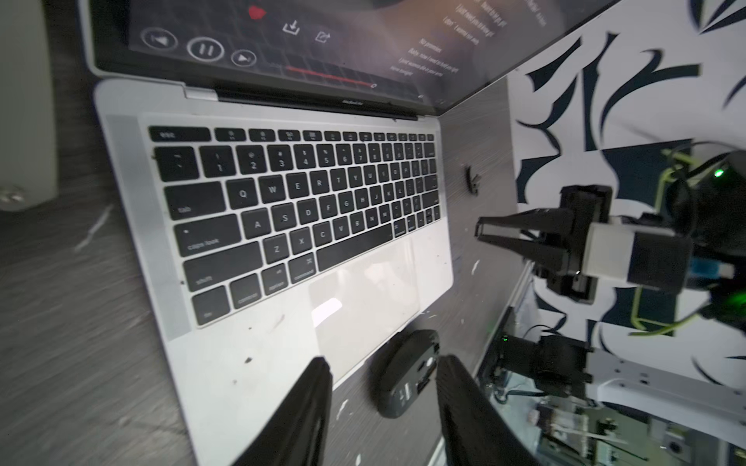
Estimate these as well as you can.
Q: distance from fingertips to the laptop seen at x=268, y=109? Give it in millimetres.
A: About 159 mm.
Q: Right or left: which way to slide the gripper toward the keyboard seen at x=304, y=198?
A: Left.
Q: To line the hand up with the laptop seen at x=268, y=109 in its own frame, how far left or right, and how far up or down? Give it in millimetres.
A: Left: 73 mm, up: 74 mm.
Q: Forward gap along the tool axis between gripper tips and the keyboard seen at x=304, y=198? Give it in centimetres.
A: About 11.7 cm.
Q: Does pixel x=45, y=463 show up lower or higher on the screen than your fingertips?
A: Lower.
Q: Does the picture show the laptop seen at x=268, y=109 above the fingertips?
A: Yes.
